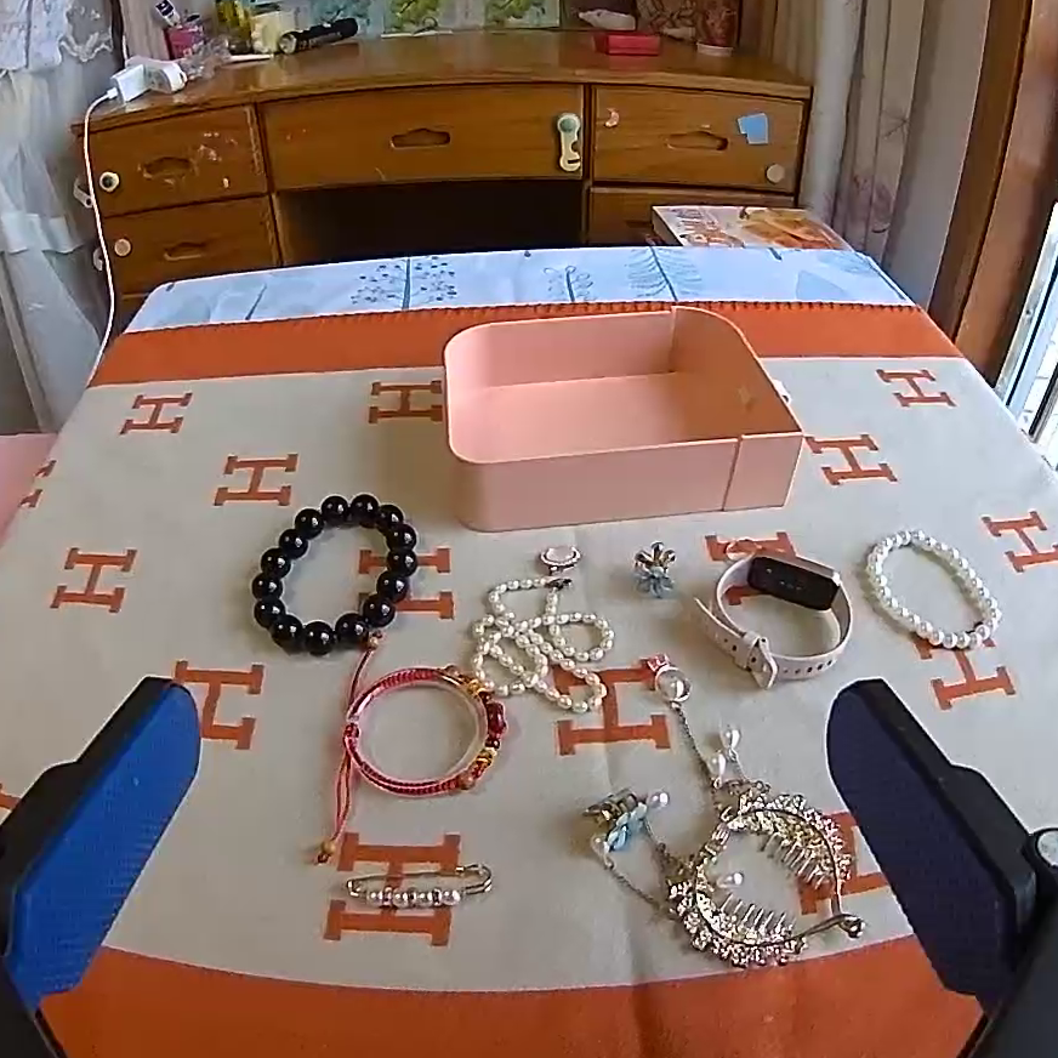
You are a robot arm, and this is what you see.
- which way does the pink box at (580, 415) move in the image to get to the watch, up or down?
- down
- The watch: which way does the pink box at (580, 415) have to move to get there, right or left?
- right
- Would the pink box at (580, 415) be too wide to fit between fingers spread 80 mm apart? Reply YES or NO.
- YES
